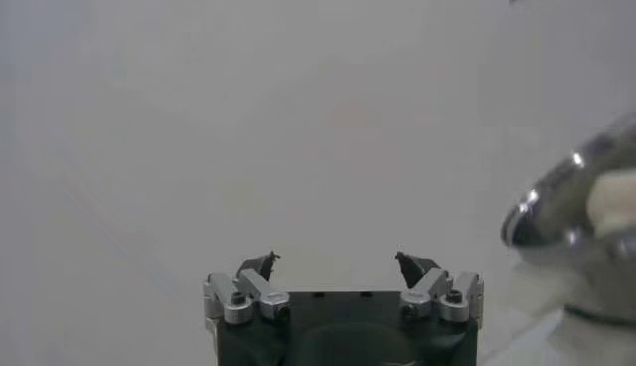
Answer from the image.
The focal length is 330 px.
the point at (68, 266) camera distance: 0.561 m
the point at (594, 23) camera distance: 0.544 m
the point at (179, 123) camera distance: 0.554 m
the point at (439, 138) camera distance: 0.558 m
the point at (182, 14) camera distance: 0.553 m
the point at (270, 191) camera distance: 0.555 m
